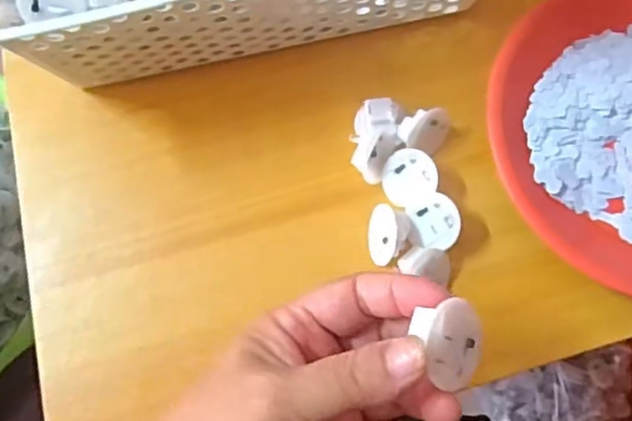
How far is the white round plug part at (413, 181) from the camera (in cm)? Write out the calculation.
Edge pixels: (406, 147), (406, 207)
Actual span: about 3.4 cm
Span in pixels = 207 - 147 = 60 px
Focal length: about 650 px
Distance = focal length * actual span / span in pixels = 650 * 3.4 / 60 = 36.8 cm
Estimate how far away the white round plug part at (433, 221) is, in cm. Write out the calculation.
Edge pixels: (438, 192), (438, 249)
Actual span: about 3.2 cm
Span in pixels = 249 - 192 = 57 px
Distance = focal length * actual span / span in pixels = 650 * 3.2 / 57 = 36.5 cm
